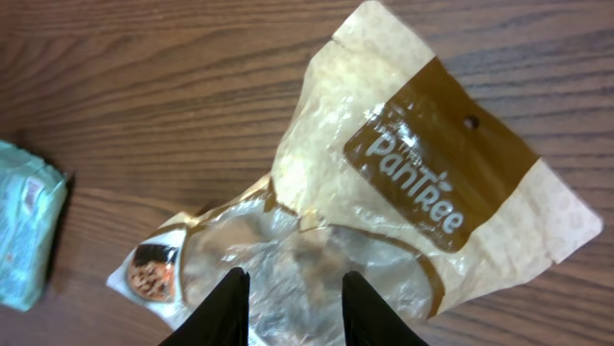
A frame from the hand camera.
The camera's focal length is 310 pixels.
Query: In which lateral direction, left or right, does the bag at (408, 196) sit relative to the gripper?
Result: Right
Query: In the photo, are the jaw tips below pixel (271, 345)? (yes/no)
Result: No
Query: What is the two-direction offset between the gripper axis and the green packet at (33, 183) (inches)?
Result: Left by 8.5 inches / down by 1.5 inches
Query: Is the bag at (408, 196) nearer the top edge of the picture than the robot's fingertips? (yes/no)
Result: Yes
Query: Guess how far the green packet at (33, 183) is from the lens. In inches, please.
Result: Approx. 9.6 inches
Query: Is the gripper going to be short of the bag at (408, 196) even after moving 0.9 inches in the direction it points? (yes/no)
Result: Yes
